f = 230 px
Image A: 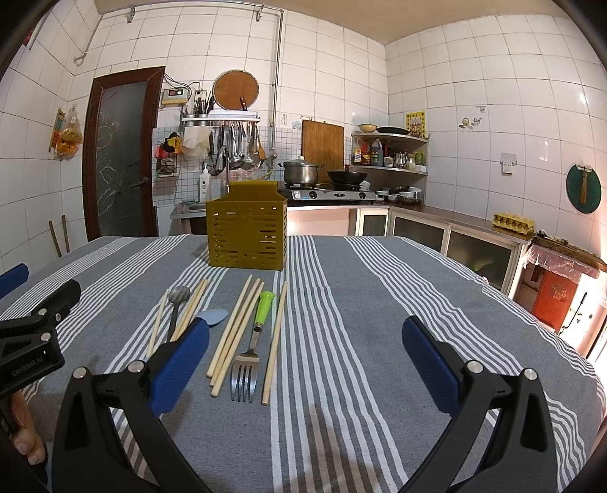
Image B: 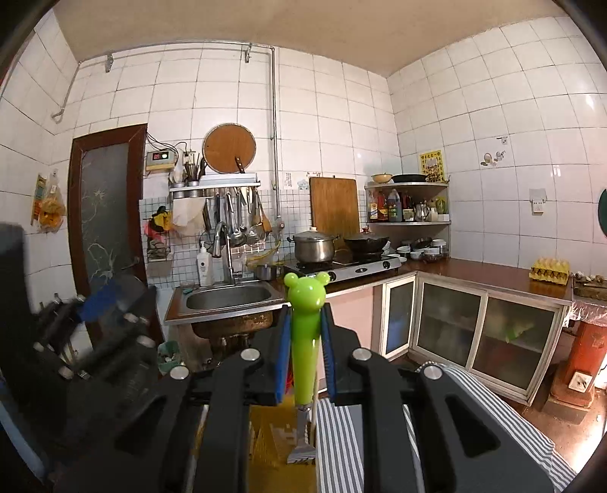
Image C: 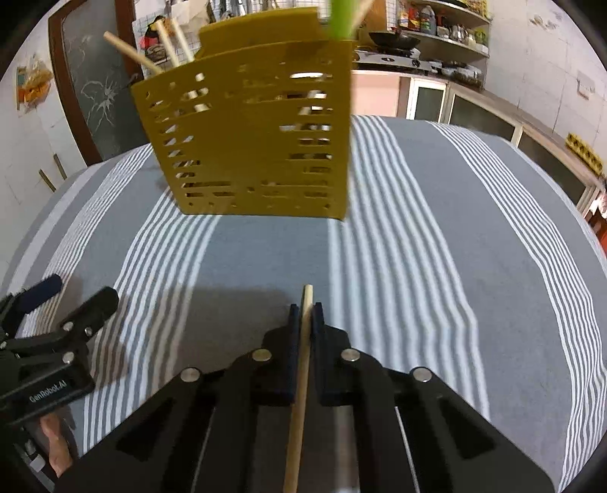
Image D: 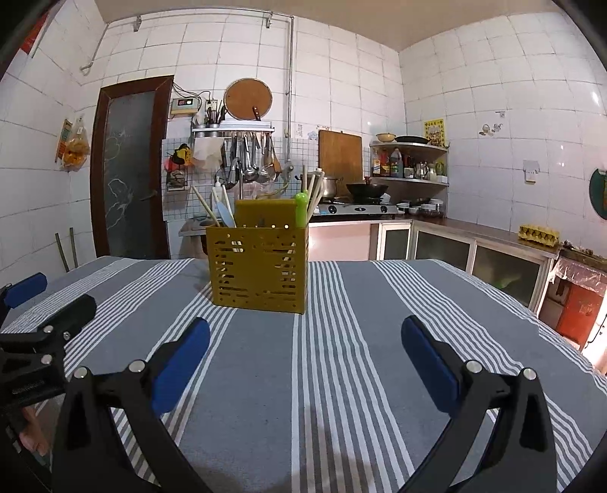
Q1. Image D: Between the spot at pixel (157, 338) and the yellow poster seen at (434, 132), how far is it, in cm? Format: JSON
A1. {"estimate_cm": 244.3}

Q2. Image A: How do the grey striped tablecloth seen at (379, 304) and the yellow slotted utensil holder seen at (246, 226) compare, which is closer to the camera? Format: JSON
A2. {"estimate": "grey striped tablecloth"}

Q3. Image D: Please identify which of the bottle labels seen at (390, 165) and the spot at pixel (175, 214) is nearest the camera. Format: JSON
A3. {"estimate": "spot at pixel (175, 214)"}

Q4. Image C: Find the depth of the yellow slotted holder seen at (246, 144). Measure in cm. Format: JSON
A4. {"estimate_cm": 13.7}

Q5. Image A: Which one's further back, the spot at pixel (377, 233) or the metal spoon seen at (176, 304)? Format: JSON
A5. {"estimate": "spot at pixel (377, 233)"}

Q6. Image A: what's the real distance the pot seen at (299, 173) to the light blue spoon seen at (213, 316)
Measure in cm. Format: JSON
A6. {"estimate_cm": 137.3}

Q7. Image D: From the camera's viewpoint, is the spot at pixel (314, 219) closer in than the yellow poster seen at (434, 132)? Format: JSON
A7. {"estimate": true}

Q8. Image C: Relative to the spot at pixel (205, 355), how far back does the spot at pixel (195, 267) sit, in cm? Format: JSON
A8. {"estimate_cm": 4.0}

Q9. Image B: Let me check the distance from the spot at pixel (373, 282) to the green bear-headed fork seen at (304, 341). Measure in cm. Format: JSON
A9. {"estimate_cm": 125.9}

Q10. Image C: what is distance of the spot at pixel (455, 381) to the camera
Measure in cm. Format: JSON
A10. {"estimate_cm": 9.3}

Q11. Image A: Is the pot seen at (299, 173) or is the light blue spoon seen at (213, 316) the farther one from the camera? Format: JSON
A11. {"estimate": "pot"}

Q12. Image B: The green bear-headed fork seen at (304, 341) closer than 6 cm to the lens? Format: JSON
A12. {"estimate": false}

